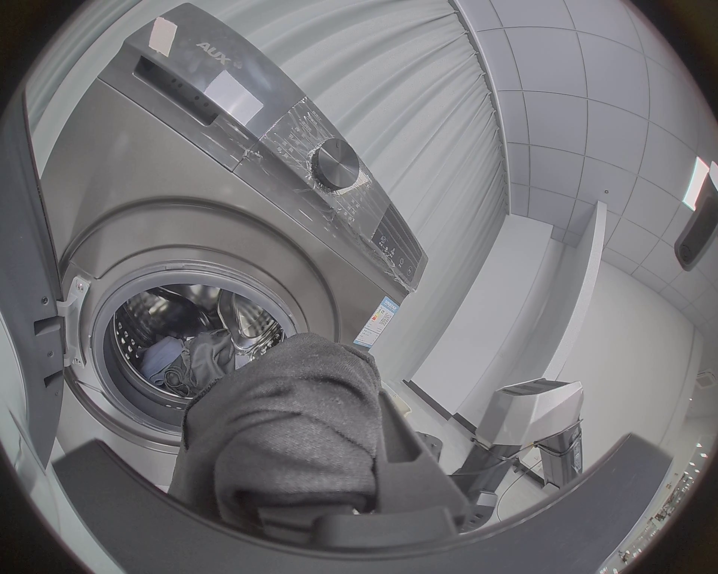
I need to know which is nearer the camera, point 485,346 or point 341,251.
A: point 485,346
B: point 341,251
B
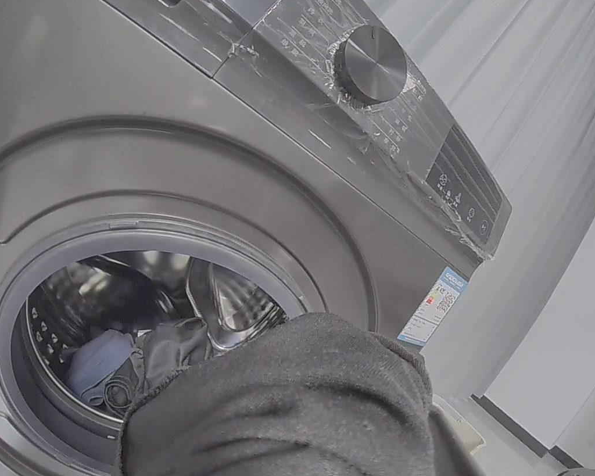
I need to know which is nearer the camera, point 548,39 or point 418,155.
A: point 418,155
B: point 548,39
A
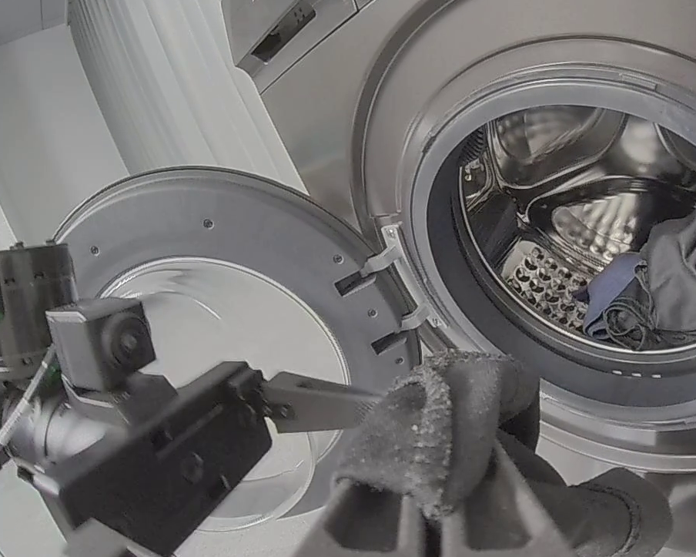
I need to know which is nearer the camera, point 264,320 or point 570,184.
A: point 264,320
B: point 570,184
A
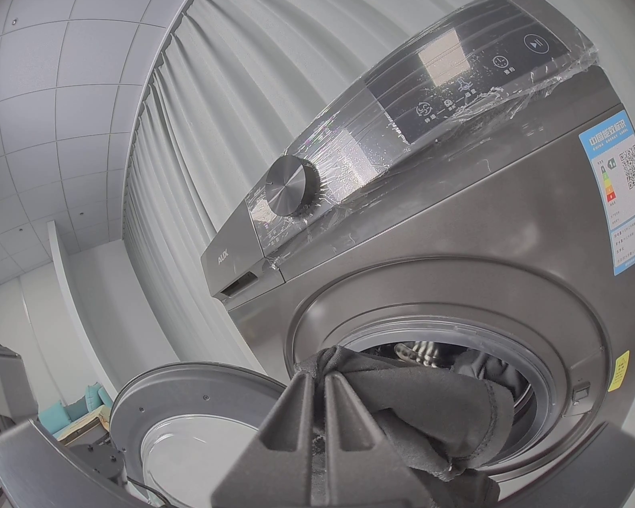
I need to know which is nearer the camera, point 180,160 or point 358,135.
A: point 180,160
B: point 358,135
B
